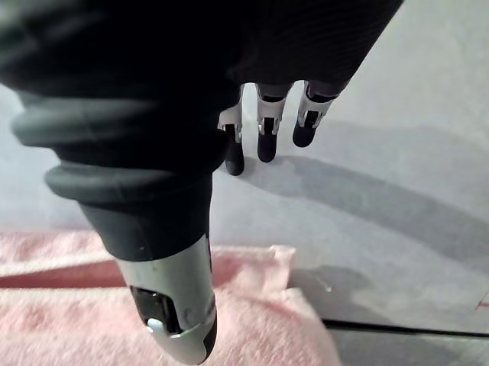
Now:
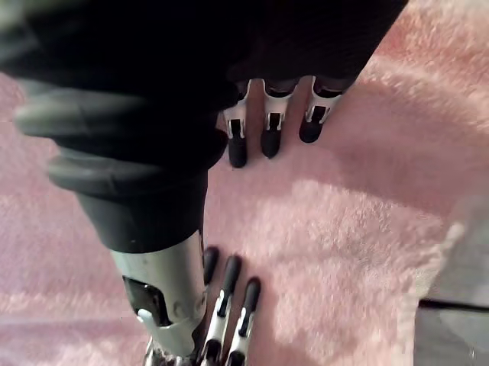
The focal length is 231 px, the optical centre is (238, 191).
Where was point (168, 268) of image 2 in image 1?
on the gripper
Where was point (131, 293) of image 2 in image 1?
on the gripper
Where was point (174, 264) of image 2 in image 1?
on the gripper
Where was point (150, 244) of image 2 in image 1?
on the gripper
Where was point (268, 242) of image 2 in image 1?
hidden
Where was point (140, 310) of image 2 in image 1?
on the gripper
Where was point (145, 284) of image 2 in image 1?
on the gripper
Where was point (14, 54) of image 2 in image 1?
on the gripper
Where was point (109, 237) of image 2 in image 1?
on the gripper
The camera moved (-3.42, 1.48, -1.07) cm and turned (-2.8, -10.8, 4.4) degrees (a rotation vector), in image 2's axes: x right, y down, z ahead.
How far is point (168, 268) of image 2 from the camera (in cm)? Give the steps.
In image 1: it moves with the camera, so can't triangulate
Depth ≈ 6.6 cm
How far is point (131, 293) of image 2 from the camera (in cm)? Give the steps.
In image 1: it moves with the camera, so can't triangulate
Depth ≈ 6.8 cm
